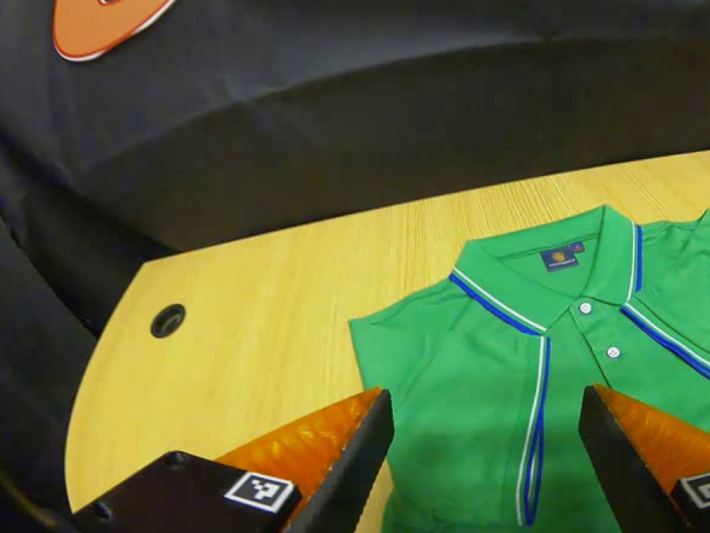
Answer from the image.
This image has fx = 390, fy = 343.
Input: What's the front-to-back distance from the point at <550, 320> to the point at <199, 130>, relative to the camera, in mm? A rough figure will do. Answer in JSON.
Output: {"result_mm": 152}
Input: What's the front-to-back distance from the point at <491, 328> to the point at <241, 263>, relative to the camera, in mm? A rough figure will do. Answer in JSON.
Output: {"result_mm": 189}
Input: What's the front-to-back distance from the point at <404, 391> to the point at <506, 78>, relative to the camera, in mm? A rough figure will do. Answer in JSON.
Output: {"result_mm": 69}
